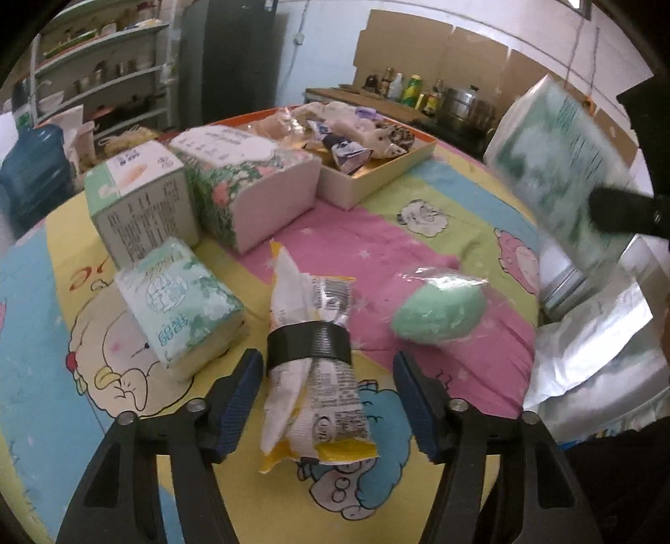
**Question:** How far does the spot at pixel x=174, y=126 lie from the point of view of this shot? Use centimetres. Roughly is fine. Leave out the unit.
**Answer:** 139

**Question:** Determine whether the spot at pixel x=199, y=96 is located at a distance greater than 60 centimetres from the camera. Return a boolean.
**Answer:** true

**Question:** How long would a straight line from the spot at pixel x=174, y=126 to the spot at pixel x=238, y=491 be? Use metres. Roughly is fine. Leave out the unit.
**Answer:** 2.15

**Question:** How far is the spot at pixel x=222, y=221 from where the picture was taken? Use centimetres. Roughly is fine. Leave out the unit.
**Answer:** 15

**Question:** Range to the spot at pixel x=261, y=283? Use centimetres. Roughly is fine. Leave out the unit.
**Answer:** 16

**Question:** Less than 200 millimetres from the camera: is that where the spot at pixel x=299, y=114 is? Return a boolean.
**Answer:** false

